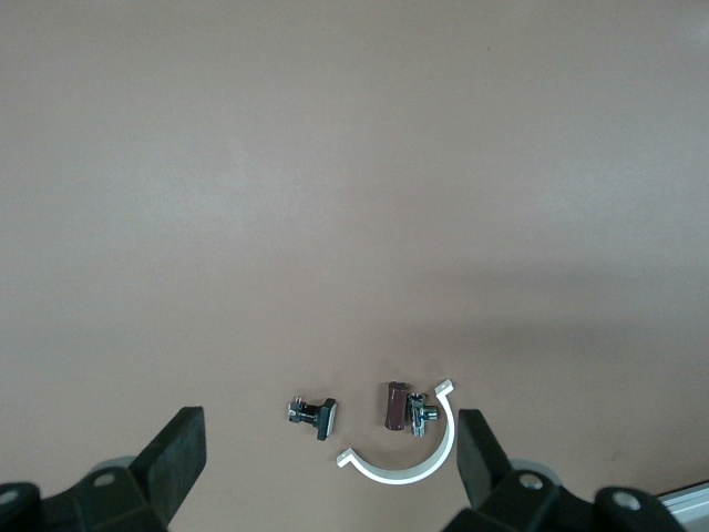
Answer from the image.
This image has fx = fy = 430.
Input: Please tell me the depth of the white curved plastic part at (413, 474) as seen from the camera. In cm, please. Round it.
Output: approx. 61cm
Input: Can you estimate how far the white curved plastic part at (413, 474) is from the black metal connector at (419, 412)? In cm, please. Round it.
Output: approx. 9cm
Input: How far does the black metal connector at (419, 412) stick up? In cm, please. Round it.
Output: approx. 2cm
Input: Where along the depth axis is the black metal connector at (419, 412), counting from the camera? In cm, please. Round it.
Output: approx. 60cm
